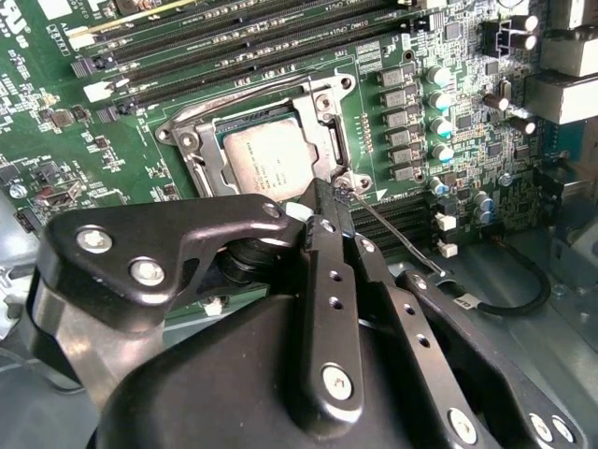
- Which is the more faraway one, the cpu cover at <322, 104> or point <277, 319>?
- The cpu cover at <322, 104>
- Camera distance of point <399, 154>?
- 0.195 meters
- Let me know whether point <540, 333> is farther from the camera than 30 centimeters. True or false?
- False
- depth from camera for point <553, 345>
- 0.172 meters
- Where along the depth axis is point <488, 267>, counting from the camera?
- 0.220 meters
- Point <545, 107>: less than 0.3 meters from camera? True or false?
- True
